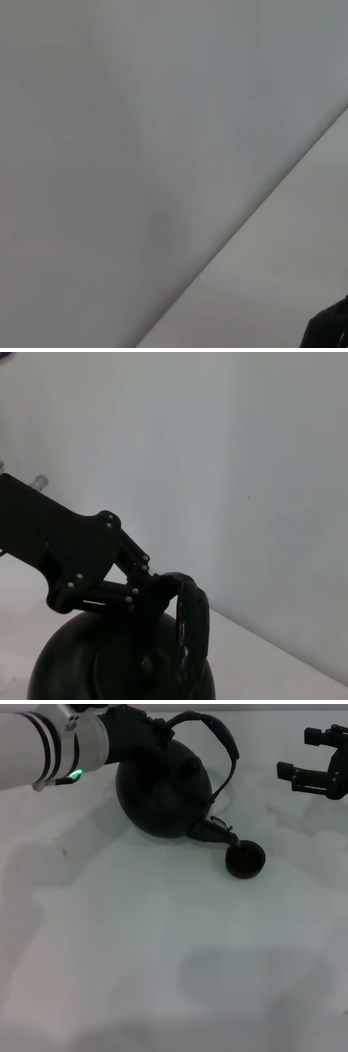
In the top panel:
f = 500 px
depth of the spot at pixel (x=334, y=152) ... 0.530 m
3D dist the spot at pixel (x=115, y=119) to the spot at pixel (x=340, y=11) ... 0.327 m
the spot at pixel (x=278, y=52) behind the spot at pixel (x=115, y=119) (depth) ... 0.132 m
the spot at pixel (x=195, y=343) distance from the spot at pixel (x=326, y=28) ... 0.351 m
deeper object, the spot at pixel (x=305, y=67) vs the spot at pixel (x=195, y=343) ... the spot at pixel (x=305, y=67)
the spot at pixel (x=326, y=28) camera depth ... 0.532 m
